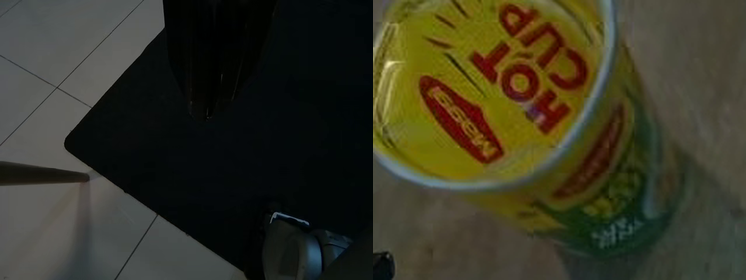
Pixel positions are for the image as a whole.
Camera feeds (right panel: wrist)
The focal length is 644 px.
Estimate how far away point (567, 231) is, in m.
0.208
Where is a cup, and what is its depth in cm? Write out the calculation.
Position in the image: (510, 104)
Opposite edges: (381, 161), (635, 64)
Size in pixels = √((635 - 381)² + (161 - 64)²) = 272 px
Real size ≈ 7.4 cm
Depth = focal length · real size / size in pixels = 644 · 7.4 / 272 = 17.5 cm
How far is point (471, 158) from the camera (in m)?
0.184
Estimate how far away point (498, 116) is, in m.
0.188
